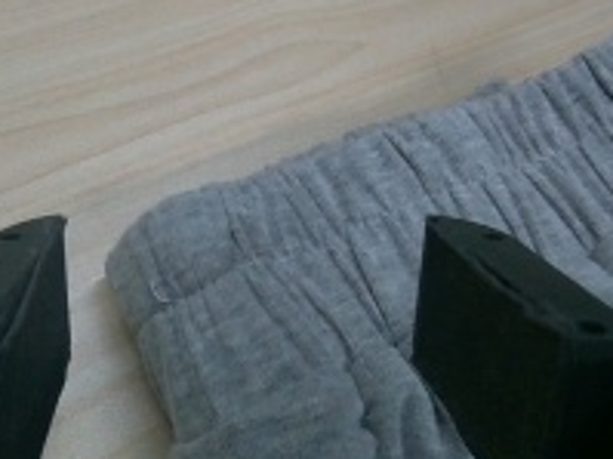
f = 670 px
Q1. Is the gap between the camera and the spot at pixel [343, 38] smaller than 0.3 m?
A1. yes

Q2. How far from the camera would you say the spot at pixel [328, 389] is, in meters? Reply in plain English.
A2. Relative to the camera, the spot at pixel [328, 389] sits at a depth of 0.116 m.

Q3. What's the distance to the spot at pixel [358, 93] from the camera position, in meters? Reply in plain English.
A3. The distance between the lens and the spot at pixel [358, 93] is 0.199 m.

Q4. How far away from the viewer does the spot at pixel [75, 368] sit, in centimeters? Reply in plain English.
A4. The distance between the lens and the spot at pixel [75, 368] is 13.7 cm.

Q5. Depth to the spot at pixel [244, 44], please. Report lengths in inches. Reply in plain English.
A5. The range from the camera to the spot at pixel [244, 44] is 7.5 in.

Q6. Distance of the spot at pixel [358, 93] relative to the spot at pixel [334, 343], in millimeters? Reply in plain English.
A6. The distance of the spot at pixel [334, 343] from the spot at pixel [358, 93] is about 98 mm.

